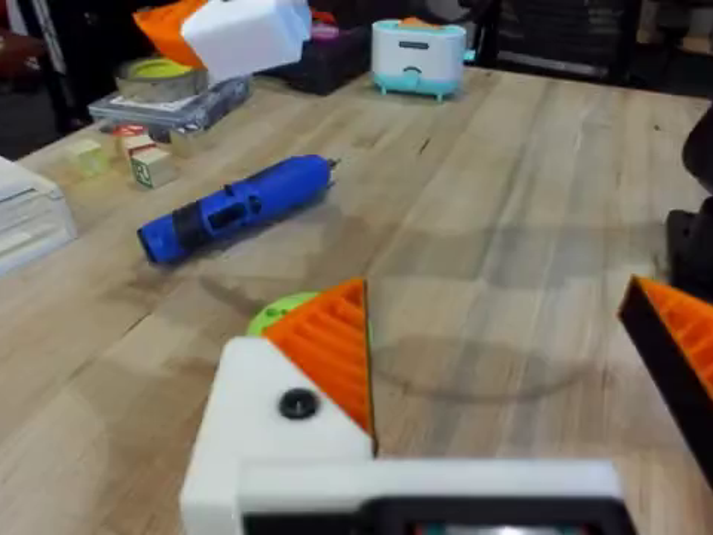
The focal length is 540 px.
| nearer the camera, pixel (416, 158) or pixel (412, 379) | pixel (412, 379) |
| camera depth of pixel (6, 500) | 11.9 inches |
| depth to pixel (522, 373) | 14.8 inches |
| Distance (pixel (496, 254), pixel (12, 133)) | 120.2 inches |
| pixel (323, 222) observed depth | 20.8 inches |
